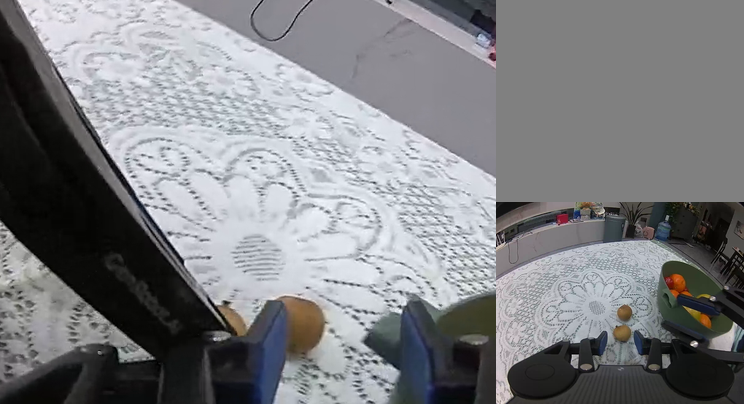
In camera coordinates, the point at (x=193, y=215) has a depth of 0.31 metres.
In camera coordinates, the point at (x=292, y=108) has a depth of 0.46 metres.
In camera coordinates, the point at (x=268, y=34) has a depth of 1.59 metres.
